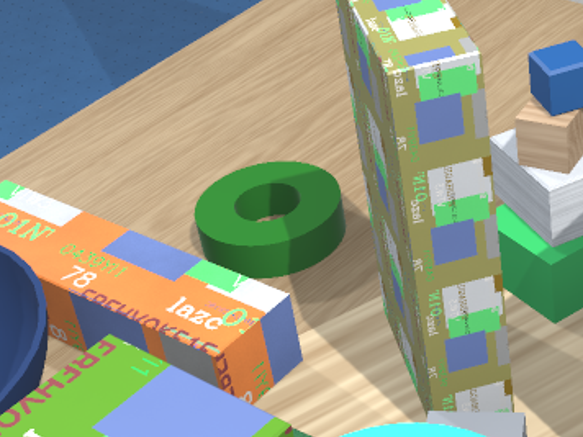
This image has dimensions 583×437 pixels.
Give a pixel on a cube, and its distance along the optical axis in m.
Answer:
(564,77), 0.577 m

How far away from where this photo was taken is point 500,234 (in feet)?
2.039

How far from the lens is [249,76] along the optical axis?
83.6 centimetres

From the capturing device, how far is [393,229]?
0.543m

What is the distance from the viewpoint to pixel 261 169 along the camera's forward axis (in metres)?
0.716

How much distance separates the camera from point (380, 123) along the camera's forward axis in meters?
0.511

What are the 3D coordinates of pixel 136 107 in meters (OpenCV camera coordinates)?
(-0.087, -0.062, 0.826)

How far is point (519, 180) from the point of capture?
611 millimetres

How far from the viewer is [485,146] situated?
492 millimetres

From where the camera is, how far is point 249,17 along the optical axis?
0.897 metres
